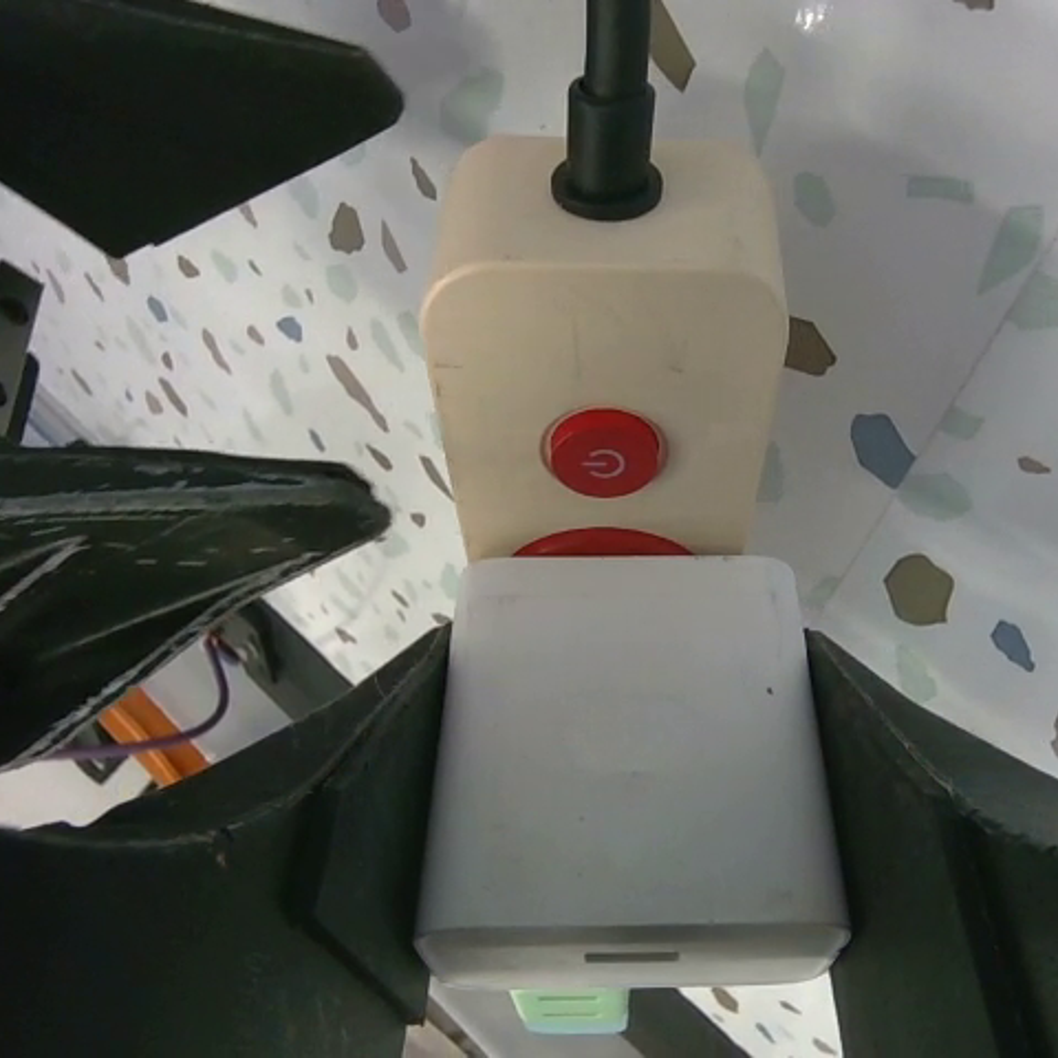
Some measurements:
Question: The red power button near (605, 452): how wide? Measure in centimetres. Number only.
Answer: 1.6

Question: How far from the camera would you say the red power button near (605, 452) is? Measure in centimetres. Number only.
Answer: 11.8

